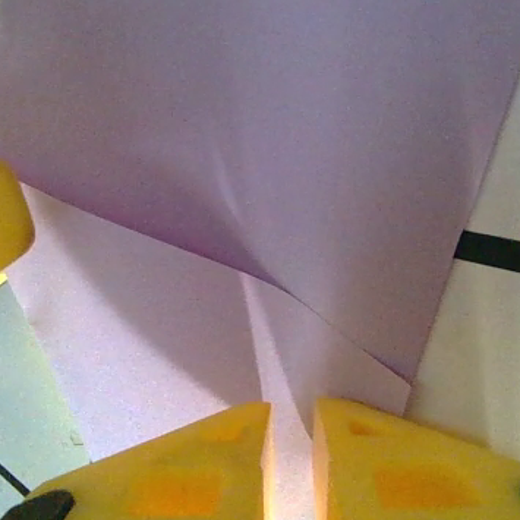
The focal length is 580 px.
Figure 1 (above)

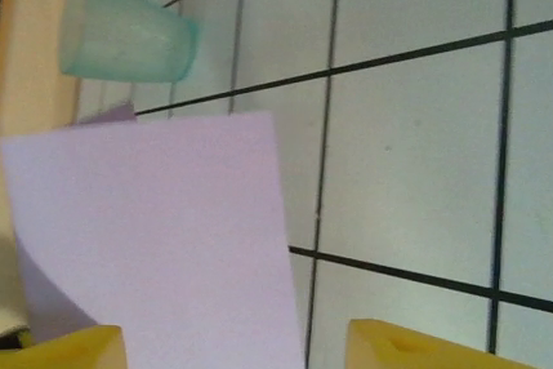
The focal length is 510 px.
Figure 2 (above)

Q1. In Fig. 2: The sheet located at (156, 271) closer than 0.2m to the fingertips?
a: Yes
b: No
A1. a

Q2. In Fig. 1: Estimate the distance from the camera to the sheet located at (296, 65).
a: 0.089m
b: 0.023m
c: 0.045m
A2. a

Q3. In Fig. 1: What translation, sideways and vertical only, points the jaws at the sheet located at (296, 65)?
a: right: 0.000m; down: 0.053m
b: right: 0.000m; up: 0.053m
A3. b

